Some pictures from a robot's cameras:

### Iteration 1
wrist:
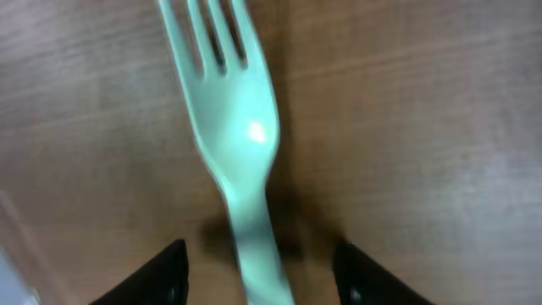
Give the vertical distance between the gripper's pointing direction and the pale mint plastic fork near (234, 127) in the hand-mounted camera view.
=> Up: 4.4 cm

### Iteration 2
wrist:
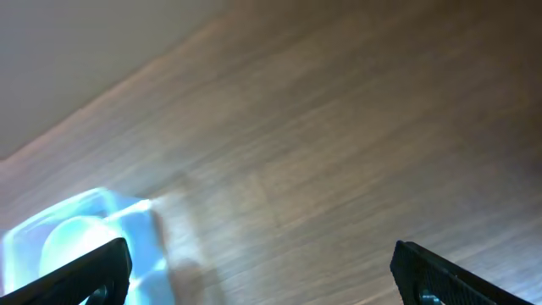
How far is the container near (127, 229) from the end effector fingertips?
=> 33.8 cm
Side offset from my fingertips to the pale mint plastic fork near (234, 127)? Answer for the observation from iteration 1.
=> Left: 1.0 cm
